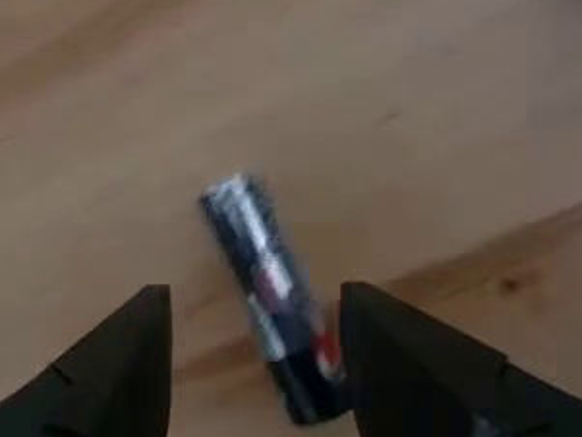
| the surface at (347, 20) depth (from camera) (inches) | 5.0 |
| the surface at (291, 329) depth (inches) | 4.9 |
| viewer distance to the surface at (391, 269) (inches) | 5.0 |
| camera depth of the surface at (213, 306) (inches) | 5.1 |
| the surface at (381, 35) range from camera (inches) | 5.0 |
